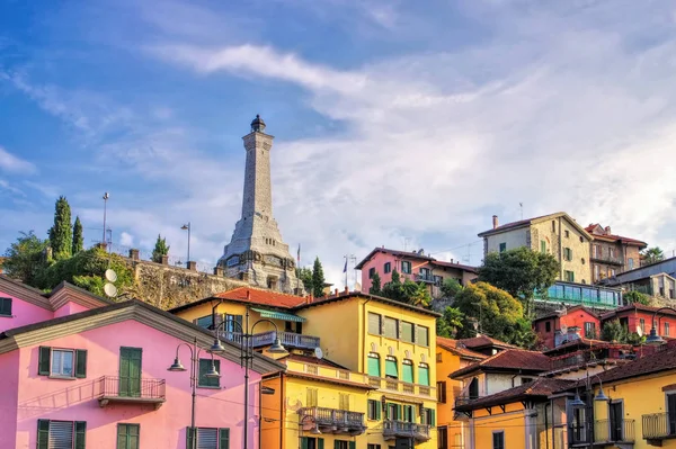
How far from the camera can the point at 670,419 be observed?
44812 millimetres

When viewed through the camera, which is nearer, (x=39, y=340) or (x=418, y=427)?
(x=39, y=340)

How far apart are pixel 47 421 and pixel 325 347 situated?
2657 centimetres

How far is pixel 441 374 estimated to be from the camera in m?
78.6

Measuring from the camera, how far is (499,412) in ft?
186

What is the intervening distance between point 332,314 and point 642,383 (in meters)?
28.8

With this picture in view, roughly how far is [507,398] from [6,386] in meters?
24.3

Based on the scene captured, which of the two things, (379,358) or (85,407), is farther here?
(379,358)

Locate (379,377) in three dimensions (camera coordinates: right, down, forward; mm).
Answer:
(2625, 9780, 69562)

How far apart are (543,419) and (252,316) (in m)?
24.7

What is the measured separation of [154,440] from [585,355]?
28692 mm

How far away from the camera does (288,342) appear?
6906cm

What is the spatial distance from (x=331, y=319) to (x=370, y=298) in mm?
2970

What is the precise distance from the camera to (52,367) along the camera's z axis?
48812mm

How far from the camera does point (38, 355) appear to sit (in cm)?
4859

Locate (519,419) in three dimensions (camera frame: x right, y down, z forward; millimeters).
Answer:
(9161, 9814, 54875)

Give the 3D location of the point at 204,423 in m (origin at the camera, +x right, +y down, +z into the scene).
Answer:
(-6.41, 9.57, 52.31)

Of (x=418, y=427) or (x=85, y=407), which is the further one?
(x=418, y=427)

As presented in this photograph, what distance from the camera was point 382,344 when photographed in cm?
7156

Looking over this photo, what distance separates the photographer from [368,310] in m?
71.4

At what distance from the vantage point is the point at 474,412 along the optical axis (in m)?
58.9
